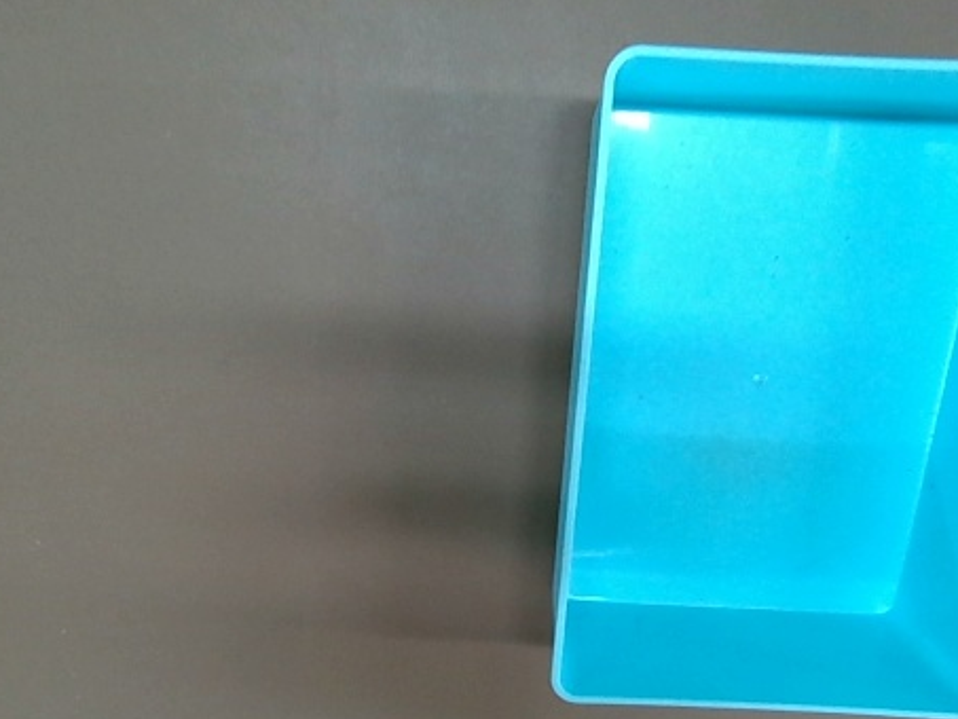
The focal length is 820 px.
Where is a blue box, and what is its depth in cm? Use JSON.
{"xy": [849, 305], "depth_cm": 46.9}
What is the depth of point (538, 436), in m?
0.499
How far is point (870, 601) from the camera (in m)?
0.518
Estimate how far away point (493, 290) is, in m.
0.474
